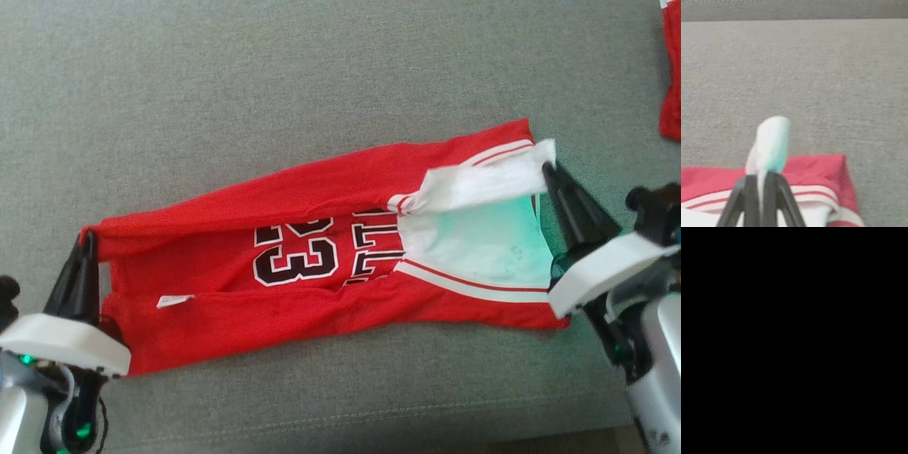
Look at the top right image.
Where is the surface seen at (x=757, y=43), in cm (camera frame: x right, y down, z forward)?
(-3.2, -5.9, 33.6)

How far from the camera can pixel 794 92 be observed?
26.8cm

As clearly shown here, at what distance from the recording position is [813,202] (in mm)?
166

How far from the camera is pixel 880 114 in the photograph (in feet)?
0.809

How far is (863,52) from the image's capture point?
312mm

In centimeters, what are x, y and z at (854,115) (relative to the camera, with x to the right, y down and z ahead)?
(3.7, 0.2, 24.6)

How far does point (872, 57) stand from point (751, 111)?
0.110m

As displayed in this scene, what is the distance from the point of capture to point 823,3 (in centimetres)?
52.4

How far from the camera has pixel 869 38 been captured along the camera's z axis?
336mm

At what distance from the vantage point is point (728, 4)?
21.01 inches

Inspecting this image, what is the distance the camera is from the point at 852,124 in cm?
24.0

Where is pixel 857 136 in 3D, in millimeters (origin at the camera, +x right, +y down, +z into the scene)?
(37, 14, 231)

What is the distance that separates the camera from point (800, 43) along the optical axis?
332 mm
